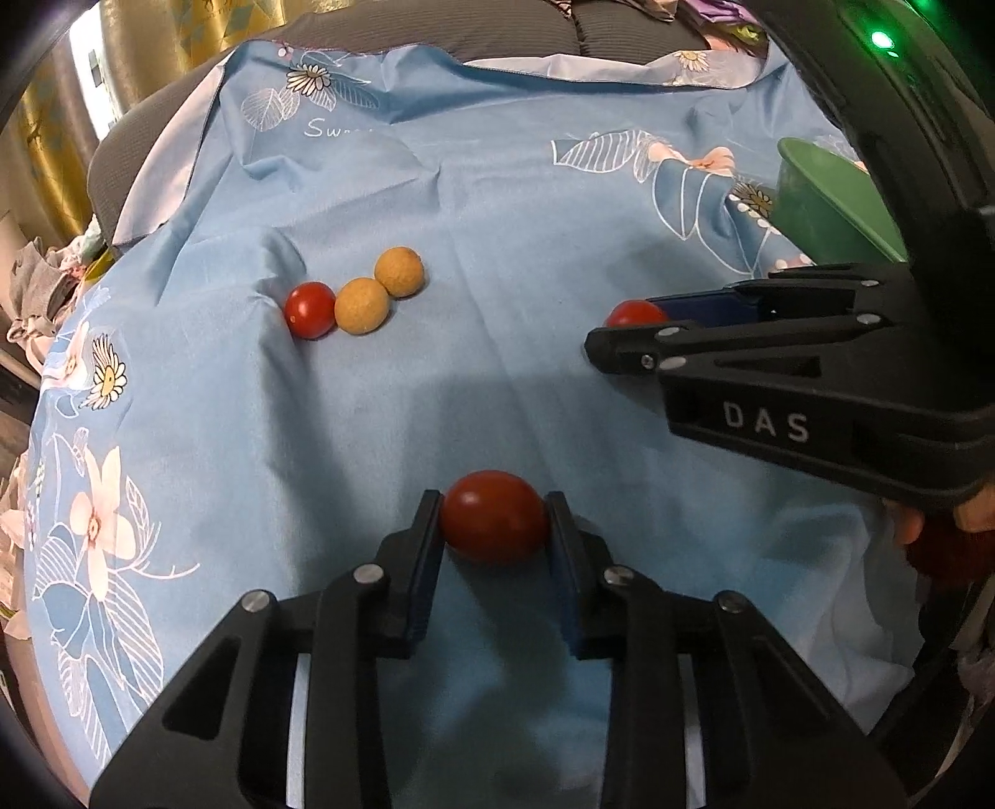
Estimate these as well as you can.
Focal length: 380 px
[request] Could you tell me whether the red tomato near 492,518 would fit into a gap 60 mm wide? (yes/no)
[reply] yes
[request] The red tomato near 492,518 from the blue flowered cloth near 209,456, distance in millimetres?
[reply] about 135 mm
[request] Out of the blue flowered cloth near 209,456 and the red tomato near 492,518, which is closer in?
[reply] the red tomato
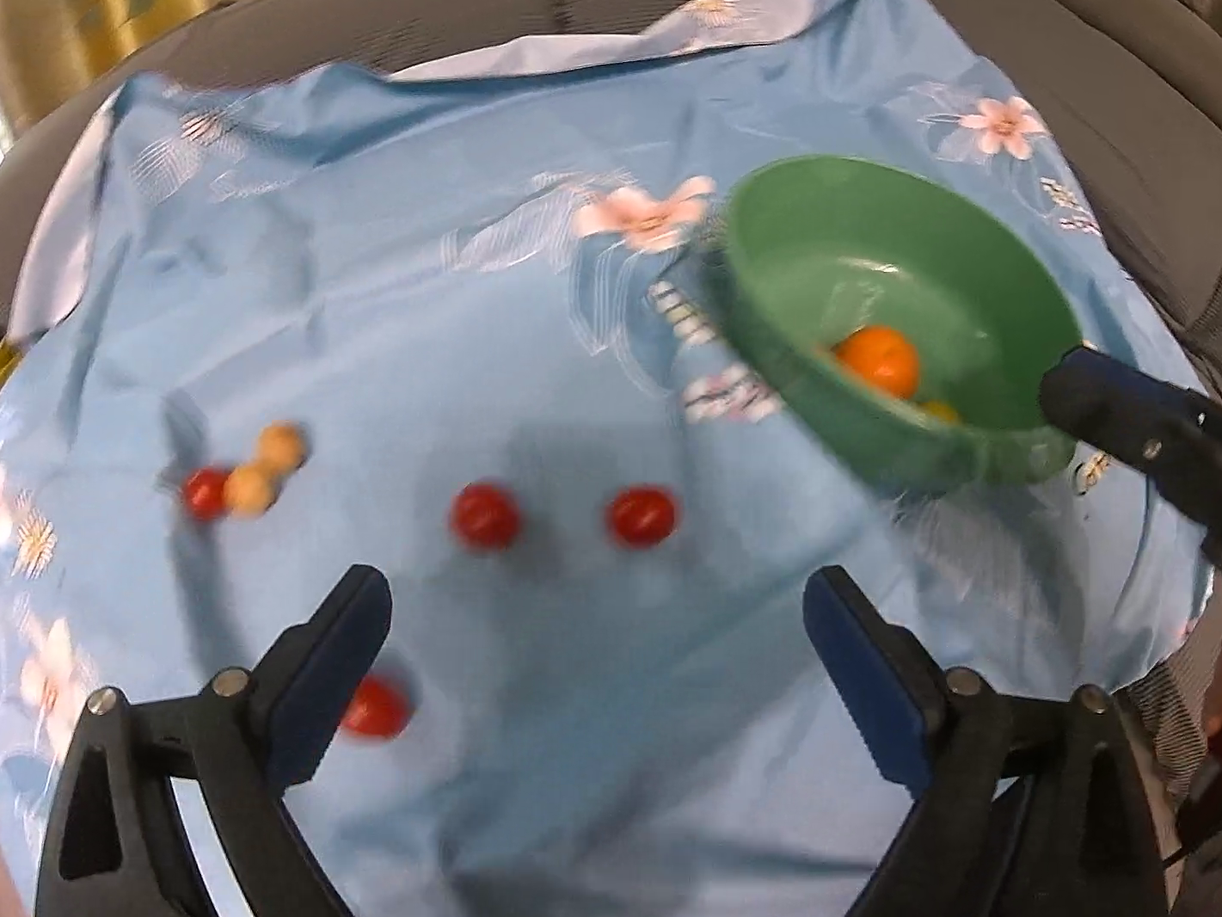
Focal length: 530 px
[request] The green bowl near 833,244 from the blue flowered cloth near 628,780, distance in millimetres?
[reply] about 311 mm
[request] Out of the red tomato near 642,516 and the blue flowered cloth near 628,780, which is closer in?
[reply] the blue flowered cloth
